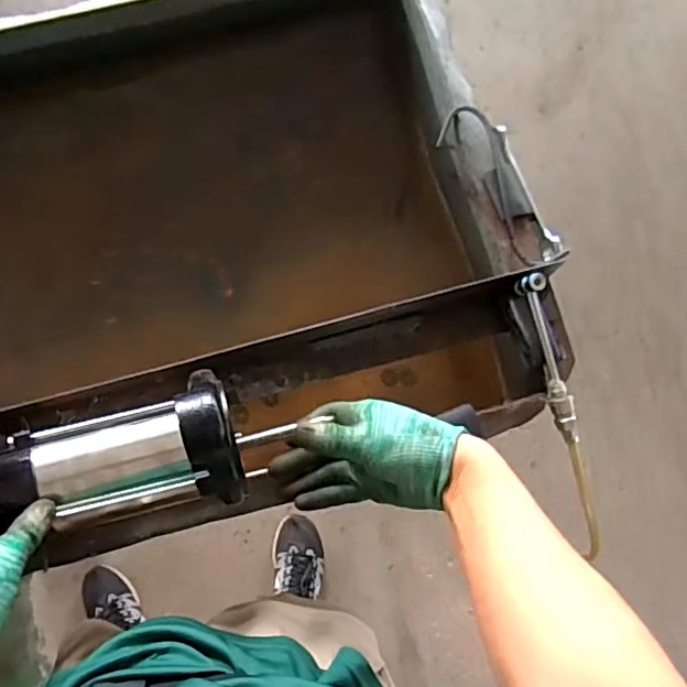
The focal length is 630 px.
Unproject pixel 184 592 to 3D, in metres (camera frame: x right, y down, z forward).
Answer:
(-0.343, 0.540, 1.291)

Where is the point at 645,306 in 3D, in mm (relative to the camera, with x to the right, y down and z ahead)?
(676, -74, 1572)

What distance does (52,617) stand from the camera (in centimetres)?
124.4

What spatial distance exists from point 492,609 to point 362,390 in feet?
1.42

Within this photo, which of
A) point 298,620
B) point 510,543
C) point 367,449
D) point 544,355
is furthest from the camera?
point 544,355

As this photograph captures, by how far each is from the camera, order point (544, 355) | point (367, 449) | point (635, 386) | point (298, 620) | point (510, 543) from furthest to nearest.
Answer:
point (635, 386)
point (544, 355)
point (298, 620)
point (367, 449)
point (510, 543)

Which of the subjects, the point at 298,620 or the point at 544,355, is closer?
the point at 298,620

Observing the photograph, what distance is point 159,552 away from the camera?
129.2 centimetres

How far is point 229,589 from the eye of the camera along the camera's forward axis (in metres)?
1.30

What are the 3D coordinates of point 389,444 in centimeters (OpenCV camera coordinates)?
(3.4, 8.2, 50.8)

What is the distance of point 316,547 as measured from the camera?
51.87 inches

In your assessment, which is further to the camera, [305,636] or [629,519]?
[629,519]

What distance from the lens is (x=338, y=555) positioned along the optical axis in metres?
1.36

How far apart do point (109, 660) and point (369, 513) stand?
1.00m

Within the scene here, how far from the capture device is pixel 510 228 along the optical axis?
711 mm

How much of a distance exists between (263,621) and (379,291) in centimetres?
49.1

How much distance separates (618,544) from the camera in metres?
1.45

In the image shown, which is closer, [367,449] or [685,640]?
[367,449]

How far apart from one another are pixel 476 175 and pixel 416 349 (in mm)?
204

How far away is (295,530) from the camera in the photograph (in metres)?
1.31

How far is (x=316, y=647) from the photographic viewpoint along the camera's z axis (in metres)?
0.53

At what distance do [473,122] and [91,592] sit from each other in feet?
3.63

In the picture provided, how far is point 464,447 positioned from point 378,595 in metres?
0.97
